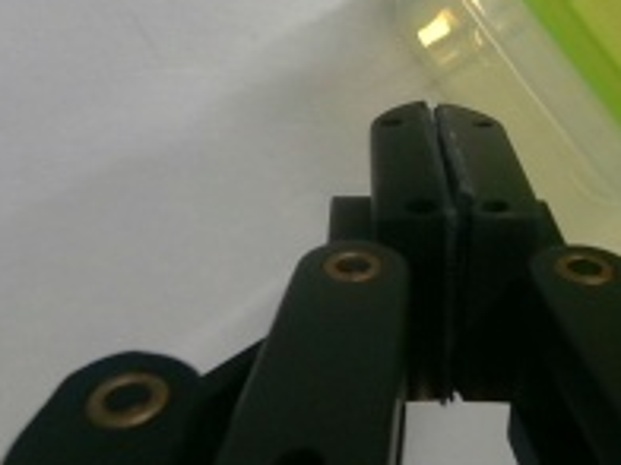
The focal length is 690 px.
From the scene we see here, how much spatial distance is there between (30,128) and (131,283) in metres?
0.033

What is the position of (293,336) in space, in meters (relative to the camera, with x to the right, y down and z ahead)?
(-0.001, 0.010, 0.067)

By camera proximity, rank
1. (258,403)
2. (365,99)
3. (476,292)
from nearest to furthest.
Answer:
(258,403) < (476,292) < (365,99)

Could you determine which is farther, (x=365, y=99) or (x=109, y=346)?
(x=365, y=99)

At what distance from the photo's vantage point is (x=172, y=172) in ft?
0.417

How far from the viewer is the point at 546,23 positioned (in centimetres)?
9.5

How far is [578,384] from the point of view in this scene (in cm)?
6.3

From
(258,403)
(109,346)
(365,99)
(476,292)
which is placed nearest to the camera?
(258,403)

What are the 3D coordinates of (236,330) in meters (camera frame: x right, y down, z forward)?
(-0.012, 0.017, 0.122)

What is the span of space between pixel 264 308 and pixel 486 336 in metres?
0.051

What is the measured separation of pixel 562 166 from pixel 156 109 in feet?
0.282

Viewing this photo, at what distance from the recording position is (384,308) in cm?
7.0

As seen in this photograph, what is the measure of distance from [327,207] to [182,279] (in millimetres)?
30

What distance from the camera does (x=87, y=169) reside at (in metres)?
0.124

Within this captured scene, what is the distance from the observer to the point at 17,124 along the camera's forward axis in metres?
0.123

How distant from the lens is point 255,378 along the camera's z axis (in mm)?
63

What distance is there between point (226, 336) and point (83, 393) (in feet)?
0.189

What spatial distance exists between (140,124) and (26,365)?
45mm

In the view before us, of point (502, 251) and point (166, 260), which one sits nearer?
point (502, 251)

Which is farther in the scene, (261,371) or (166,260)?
(166,260)

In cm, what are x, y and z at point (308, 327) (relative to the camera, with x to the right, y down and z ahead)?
(0.0, 0.9, 6.8)

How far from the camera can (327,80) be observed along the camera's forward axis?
139 mm

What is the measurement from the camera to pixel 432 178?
0.289 feet
